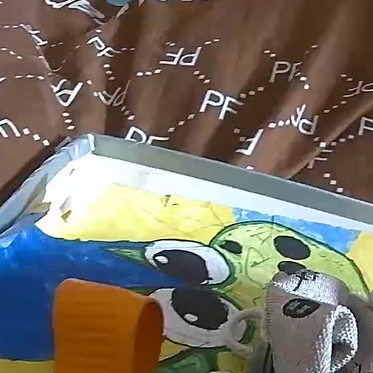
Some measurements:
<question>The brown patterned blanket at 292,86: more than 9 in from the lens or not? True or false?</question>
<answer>True.</answer>
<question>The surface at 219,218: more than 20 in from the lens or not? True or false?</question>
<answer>False.</answer>
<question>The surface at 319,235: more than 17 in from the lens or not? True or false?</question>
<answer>False.</answer>
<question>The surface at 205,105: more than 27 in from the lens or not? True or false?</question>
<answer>False.</answer>
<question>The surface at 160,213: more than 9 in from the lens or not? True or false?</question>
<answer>True.</answer>
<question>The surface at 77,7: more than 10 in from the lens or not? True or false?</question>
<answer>True.</answer>
